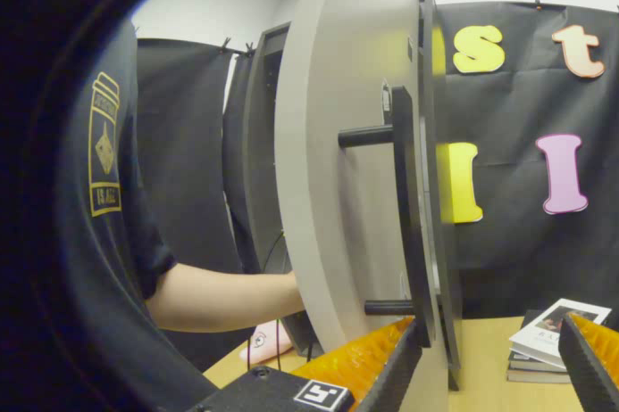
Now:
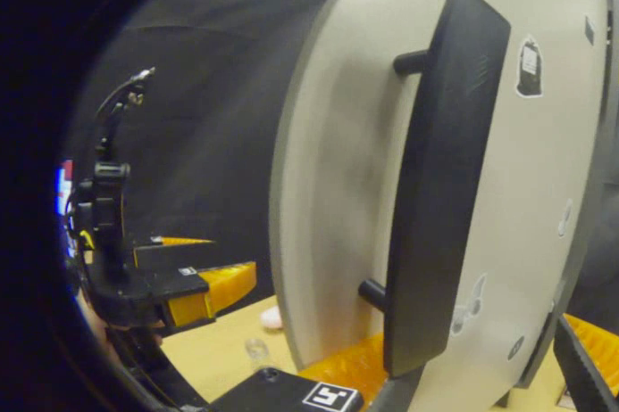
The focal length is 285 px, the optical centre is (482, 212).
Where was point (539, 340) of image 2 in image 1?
[442, 322]
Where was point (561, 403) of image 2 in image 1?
[511, 378]
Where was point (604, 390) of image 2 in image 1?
on the gripper
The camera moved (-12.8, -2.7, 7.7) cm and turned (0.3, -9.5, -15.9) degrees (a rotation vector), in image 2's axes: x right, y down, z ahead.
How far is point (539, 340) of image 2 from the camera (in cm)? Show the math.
Same point in image 1: (442, 322)
Lens distortion: too large to triangulate
Depth ≈ 37.9 cm
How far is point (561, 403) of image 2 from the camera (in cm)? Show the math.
Same point in image 1: (511, 378)
Lens distortion: too large to triangulate
Depth ≈ 45.8 cm
